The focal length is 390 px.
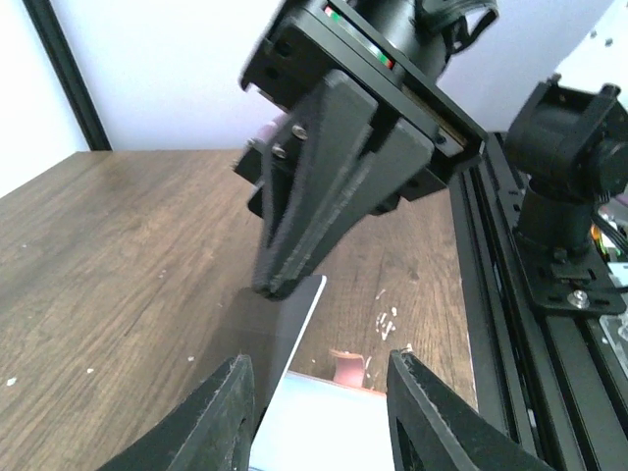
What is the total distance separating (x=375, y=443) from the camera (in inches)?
9.21

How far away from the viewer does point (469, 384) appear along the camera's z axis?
0.28 meters

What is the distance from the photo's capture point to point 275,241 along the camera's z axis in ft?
0.45

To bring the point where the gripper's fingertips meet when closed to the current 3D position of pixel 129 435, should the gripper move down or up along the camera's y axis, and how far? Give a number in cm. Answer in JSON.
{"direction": "down", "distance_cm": 10.5}

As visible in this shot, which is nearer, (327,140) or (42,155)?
(327,140)

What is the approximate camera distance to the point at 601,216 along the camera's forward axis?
39.0 centimetres

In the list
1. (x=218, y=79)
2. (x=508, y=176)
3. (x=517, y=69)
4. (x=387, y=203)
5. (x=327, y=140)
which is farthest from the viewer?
(x=218, y=79)

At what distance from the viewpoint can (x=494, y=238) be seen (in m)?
0.41

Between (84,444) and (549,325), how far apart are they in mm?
363

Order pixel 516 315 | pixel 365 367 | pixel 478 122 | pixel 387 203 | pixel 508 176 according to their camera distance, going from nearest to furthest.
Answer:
pixel 387 203, pixel 365 367, pixel 516 315, pixel 508 176, pixel 478 122

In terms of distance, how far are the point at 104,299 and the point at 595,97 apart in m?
0.47

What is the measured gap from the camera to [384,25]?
0.515 feet

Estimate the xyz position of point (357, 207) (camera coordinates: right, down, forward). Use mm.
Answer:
(14, -11, 138)

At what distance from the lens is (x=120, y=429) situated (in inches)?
10.80

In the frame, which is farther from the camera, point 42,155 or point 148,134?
point 148,134

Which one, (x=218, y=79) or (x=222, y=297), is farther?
(x=218, y=79)

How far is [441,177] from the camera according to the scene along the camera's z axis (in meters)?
0.18

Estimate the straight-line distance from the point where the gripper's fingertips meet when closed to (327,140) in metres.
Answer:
0.08

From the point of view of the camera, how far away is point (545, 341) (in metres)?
0.30

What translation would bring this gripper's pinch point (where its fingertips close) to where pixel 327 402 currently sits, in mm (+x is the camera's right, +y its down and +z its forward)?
(6, 74, 158)

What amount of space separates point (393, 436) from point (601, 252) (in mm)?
389

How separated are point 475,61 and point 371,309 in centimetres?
45.2

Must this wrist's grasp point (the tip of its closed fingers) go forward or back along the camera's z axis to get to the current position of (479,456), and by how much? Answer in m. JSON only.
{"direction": "back", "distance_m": 0.043}

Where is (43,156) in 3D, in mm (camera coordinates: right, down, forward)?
(-503, -151, 696)

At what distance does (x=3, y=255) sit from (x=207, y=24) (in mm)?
456

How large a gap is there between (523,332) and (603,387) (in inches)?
2.41

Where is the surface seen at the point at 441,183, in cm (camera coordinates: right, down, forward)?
(5.7, -2.5, 17.7)
